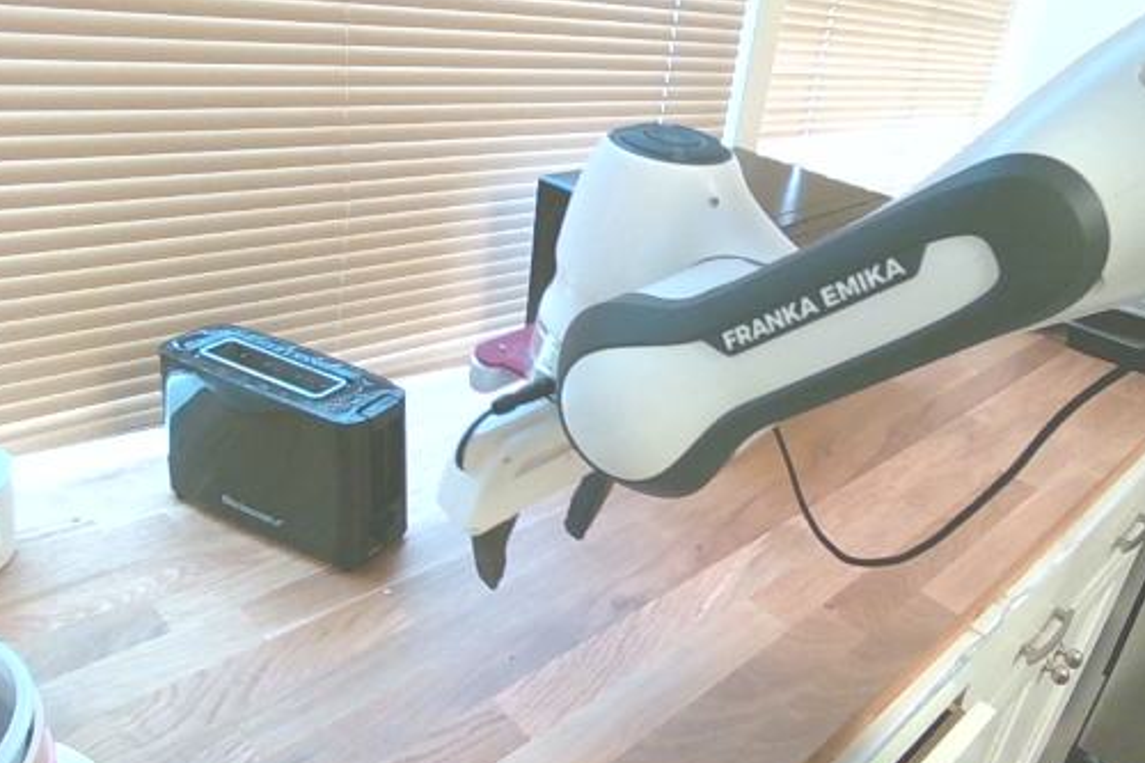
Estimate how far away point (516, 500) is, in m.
0.577
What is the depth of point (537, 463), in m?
0.570
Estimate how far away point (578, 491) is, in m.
0.697
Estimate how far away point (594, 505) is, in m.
0.694
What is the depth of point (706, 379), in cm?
39.1
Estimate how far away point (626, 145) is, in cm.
47.9
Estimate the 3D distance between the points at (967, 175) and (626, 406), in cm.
17.2
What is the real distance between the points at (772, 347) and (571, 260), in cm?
17.5
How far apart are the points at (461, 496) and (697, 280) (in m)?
0.205
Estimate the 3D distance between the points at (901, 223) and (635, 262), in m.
0.184
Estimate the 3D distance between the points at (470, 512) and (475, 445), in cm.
4.4
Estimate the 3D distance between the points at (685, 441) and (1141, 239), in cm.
19.6
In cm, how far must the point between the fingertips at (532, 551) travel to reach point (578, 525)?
4.1
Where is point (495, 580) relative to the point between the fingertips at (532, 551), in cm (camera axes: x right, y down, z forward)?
-1.9, 1.2, -4.4
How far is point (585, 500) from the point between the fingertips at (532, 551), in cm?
5.4
